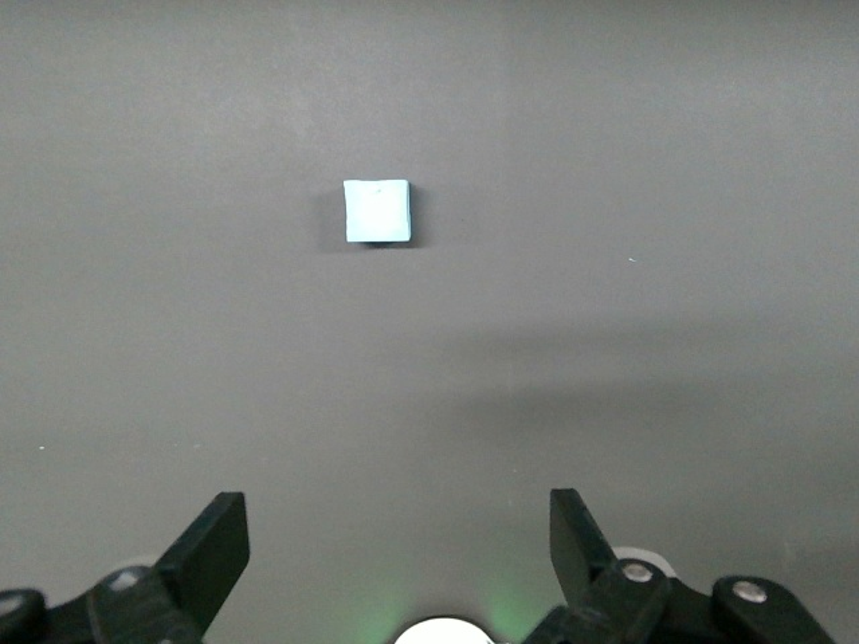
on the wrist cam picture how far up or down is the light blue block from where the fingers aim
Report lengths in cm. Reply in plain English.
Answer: Viewed through the wrist-mounted camera, the light blue block is displaced vertically from the gripper's boresight by 15.4 centimeters up.
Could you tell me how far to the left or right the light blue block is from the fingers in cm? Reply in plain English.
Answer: Measured sideways from the fingers, the position of the light blue block is 4.6 centimeters left.
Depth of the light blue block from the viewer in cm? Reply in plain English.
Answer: In this image, the depth of the light blue block is roughly 52.1 centimeters.
